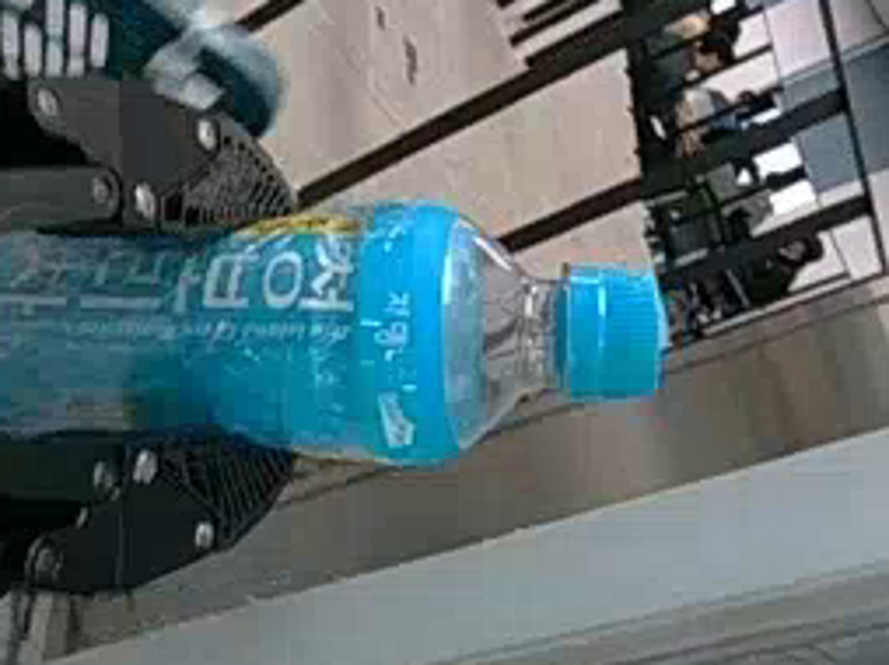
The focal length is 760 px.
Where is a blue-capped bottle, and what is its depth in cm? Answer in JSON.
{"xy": [351, 334], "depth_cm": 15.1}
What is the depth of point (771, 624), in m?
0.271
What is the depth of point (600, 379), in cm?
17.6
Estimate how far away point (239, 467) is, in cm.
15.1
